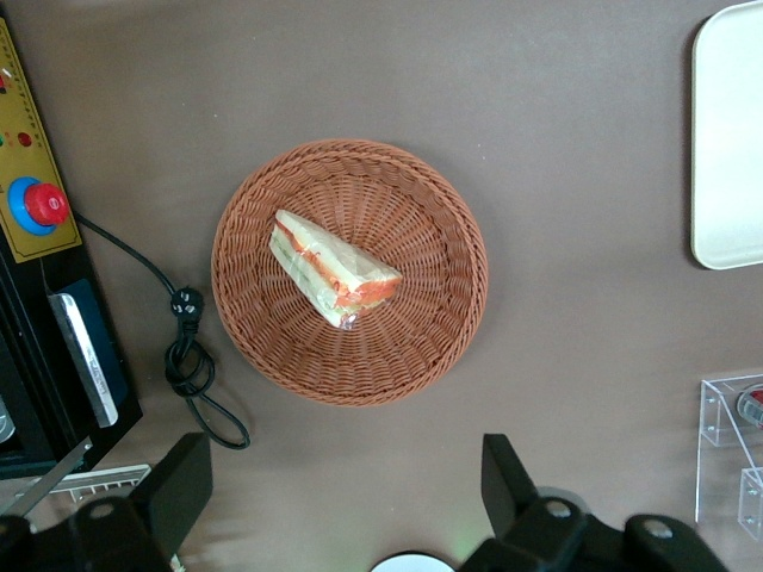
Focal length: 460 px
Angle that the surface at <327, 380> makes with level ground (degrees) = 54 degrees
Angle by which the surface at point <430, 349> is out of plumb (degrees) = 37 degrees
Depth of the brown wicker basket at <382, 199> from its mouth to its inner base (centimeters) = 4.1 centimeters
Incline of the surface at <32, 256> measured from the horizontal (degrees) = 89 degrees
